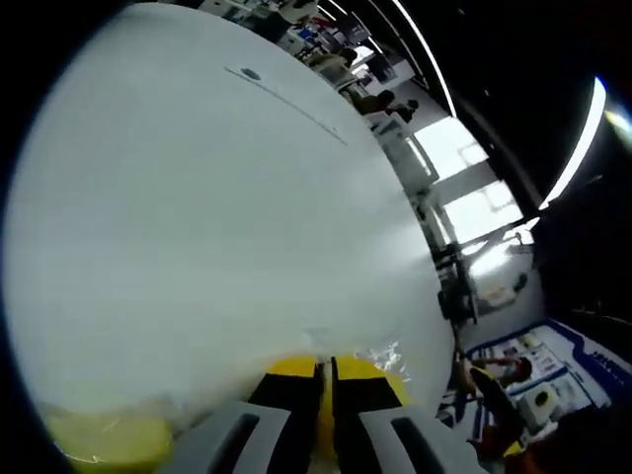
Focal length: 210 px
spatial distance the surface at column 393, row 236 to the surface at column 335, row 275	9.0 inches
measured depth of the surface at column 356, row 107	95.7 inches
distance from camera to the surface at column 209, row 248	4.3 inches
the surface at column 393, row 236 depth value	15.0 inches
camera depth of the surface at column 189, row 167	4.3 inches
